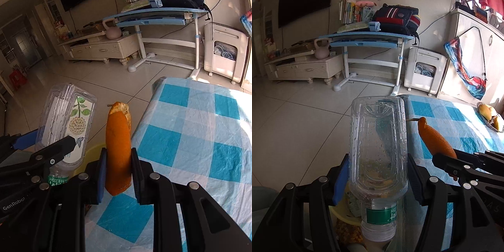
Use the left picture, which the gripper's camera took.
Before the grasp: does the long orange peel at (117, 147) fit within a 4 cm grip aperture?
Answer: yep
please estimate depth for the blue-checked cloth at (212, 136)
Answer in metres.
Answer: Around 0.158 m.
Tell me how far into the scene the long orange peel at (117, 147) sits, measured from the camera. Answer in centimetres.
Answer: About 10.9 cm from the camera.
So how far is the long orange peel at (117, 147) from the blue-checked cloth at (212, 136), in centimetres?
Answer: My estimate is 15.3 cm.
